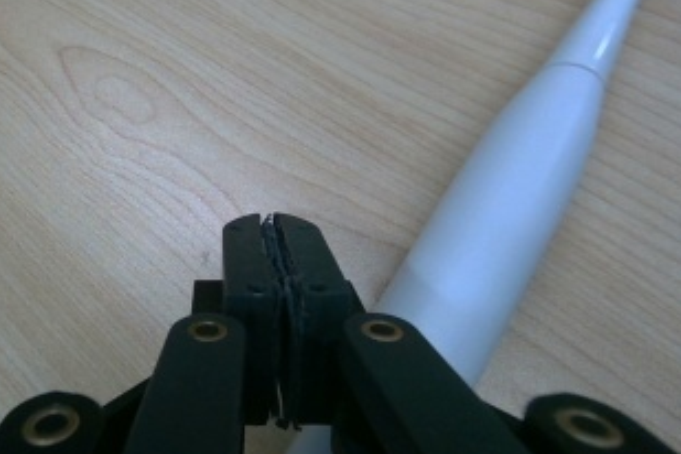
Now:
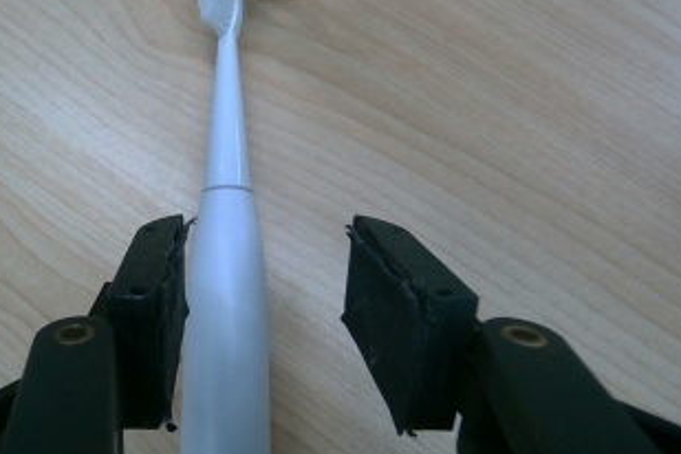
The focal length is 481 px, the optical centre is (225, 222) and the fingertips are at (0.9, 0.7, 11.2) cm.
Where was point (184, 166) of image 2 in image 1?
[377, 49]
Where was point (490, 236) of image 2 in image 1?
out of view
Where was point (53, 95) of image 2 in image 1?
out of view
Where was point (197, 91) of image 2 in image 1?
out of view
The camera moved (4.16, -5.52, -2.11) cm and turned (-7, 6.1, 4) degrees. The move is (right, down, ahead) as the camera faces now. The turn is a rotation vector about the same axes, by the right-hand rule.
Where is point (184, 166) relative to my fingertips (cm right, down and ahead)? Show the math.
Same point in image 1: (377, 49)
Lens distortion: small
With the camera's turn undone = (377, 49) rotated by (7, -6.1, -4) degrees = (314, -24)
Parallax in y = -24 - 166 = -190 px
Pixels from centre = -24 - 222 = -246 px
Depth = (focal length * move down - pixels from centre * move ahead) / parallax = (481 * (-5.52) - (-246) * (-2.11)) / (-190) = (-2655.12 - 519.06) / (-190) = -3174.18 / (-190) = 16.7 cm
Right of the camera = (x - centre x) * depth / focal length = (184 - 225) * 16.7 / 481 = -1.4 cm
Down from the camera = (y - centre y) * depth / focal length = (166 - 222) * 16.7 / 481 = -1.9 cm
Offset = (right, down, depth) - fingertips = (-1.4, -1.9, 16.7) - (0.9, 0.7, 11.2) = (-2.3, -2.6, 5.5) cm
If I closed now, would that point be between the fingertips? no
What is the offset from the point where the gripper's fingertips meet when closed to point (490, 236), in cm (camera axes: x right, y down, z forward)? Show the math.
Same point in image 1: out of view, so can't triangulate
Depth: about 15.8 cm
Right of the camera = (x - centre x) * depth / focal length = (490 - 225) * 15.8 / 481 = 8.7 cm
Down from the camera = (y - centre y) * depth / focal length = (236 - 222) * 15.8 / 481 = 0.5 cm
Offset = (right, down, depth) - fingertips = (8.7, 0.5, 15.8) - (0.9, 0.7, 11.2) = (7.8, -0.2, 4.6) cm
If I closed now, would that point be between the fingertips? no
